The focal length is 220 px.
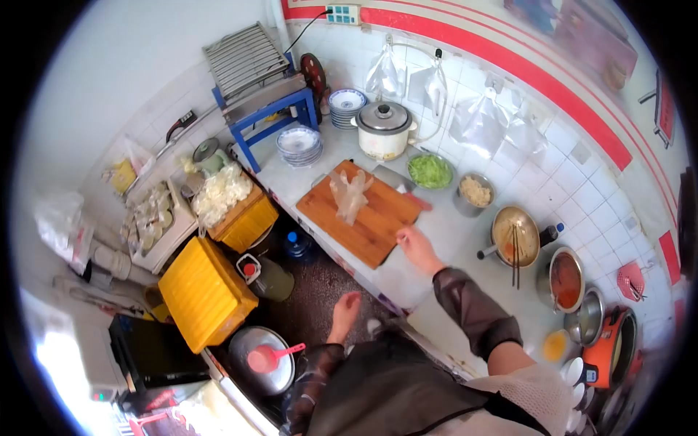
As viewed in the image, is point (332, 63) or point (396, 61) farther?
point (332, 63)

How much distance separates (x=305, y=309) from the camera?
1389mm

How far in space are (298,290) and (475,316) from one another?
1264 mm

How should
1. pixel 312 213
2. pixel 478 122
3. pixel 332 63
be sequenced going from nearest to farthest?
1. pixel 478 122
2. pixel 312 213
3. pixel 332 63

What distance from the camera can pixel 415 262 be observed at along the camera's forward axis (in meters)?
0.509

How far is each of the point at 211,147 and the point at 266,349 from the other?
1.063m

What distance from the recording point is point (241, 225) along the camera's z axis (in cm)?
97.1

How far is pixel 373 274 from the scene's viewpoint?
28.83 inches

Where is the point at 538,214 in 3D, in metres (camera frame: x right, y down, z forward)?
(0.694, -0.033, 0.637)

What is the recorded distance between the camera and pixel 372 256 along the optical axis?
0.737 metres

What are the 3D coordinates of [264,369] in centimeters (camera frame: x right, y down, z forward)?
(-47.1, 75.8, 90.1)

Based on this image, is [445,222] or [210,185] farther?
[210,185]

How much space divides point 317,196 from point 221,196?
48.8cm

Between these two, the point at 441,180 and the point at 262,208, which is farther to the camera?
the point at 262,208

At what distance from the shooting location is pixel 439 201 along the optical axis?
2.708 feet

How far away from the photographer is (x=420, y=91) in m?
0.707

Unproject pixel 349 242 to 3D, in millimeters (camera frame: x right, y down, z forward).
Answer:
(-19, 63, 750)

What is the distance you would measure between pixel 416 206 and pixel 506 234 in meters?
0.387

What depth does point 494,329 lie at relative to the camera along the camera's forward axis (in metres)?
0.338

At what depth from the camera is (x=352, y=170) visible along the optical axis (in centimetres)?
88.4

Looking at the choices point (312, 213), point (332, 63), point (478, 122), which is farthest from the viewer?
point (332, 63)

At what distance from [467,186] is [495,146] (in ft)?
0.651

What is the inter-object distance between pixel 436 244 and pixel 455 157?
1.214 feet
